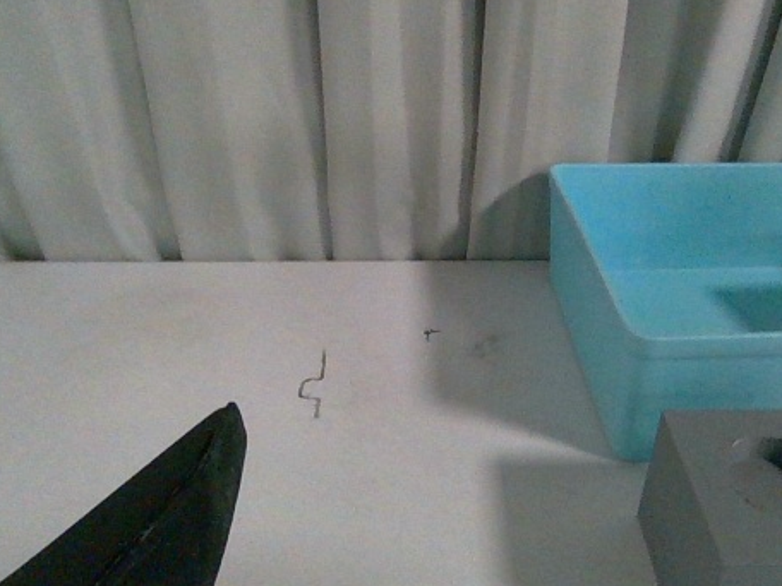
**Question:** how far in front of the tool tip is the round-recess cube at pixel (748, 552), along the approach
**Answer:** Looks like 10.2 centimeters.

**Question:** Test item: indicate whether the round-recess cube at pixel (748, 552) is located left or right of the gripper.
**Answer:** The answer is right.

